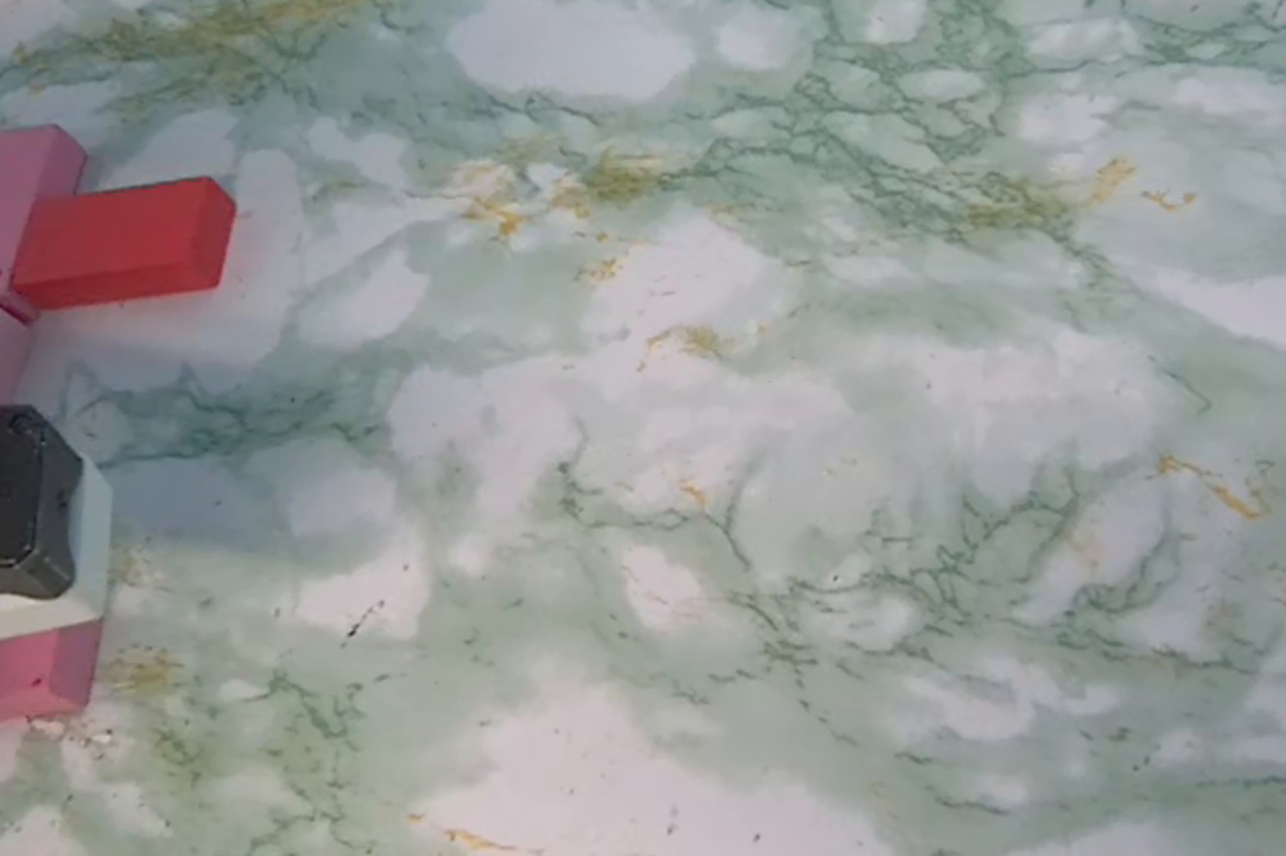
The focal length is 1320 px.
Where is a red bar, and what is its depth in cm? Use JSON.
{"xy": [111, 247], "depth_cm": 39.4}
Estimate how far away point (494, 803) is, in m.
0.309
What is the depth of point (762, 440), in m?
0.336
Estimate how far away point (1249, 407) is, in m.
0.315
